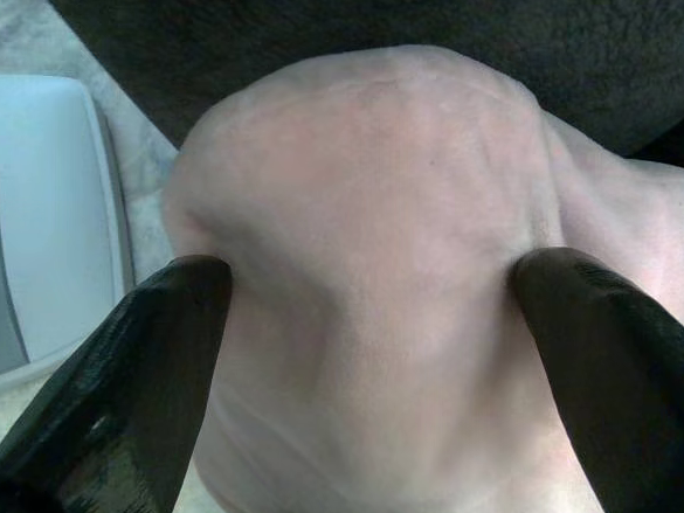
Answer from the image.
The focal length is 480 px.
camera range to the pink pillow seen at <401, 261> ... 0.08 m
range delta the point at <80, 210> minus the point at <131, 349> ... 0.27 m
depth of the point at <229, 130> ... 0.08 m
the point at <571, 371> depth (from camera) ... 0.08 m
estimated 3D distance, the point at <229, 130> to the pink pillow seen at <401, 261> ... 0.04 m
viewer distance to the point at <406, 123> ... 0.08 m
